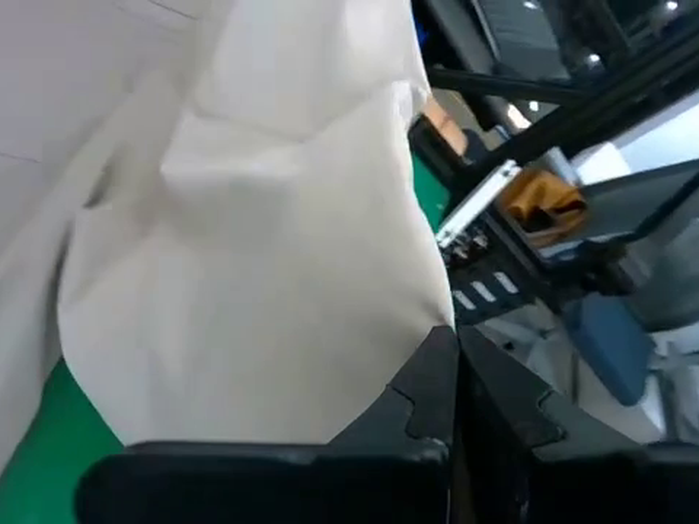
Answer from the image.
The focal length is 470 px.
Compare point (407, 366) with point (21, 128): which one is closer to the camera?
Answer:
Point (407, 366)
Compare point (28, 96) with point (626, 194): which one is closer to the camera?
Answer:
Point (28, 96)
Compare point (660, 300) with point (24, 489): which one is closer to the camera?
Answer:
Point (24, 489)
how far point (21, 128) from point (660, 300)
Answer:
184.0 cm
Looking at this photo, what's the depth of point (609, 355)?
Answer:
143.3 cm
